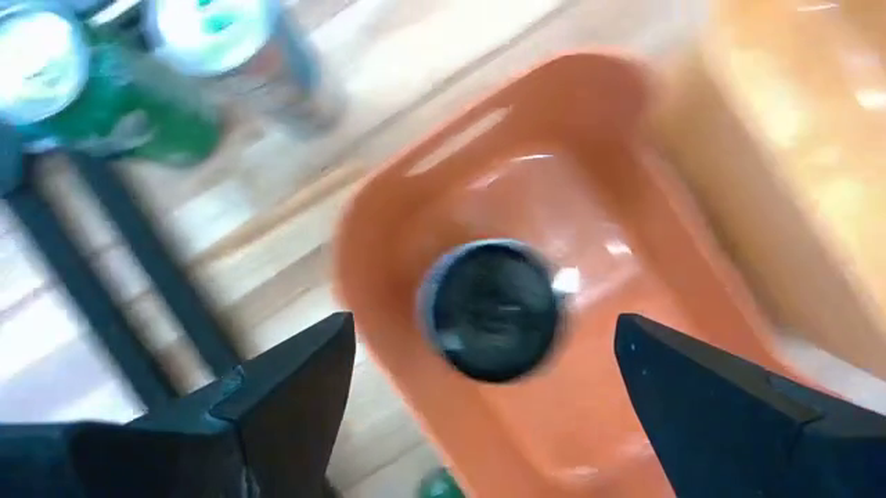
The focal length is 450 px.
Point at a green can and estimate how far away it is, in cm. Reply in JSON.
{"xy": [87, 89], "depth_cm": 20.6}
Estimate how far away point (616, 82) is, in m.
0.220
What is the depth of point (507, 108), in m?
0.231
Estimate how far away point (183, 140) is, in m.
0.281
